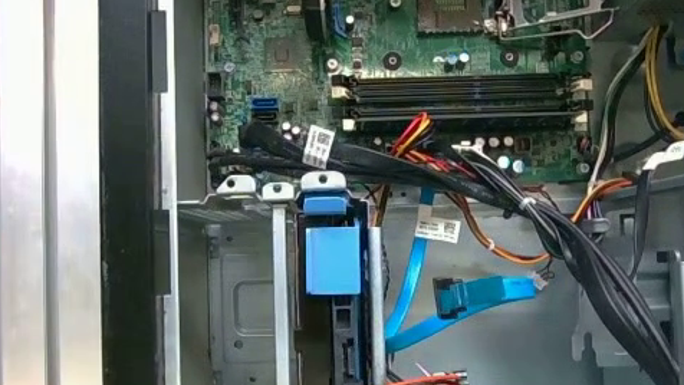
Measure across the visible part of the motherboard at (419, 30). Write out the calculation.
True span ≈ 23.6 cm
Edge pixels: (207, 30), (581, 30)
Span in the image = 581 − 207 = 374 px
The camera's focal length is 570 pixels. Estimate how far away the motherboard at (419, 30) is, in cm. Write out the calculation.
Distance = focal length × true span / span in the image = 570 × 23.6 / 374 = 36.0 cm
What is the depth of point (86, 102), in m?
0.391
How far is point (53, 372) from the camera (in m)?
0.384
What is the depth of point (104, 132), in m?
0.209
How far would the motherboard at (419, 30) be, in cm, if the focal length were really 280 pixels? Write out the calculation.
Distance = focal length × true span / span in the image = 280 × 23.6 / 374 = 17.7 cm
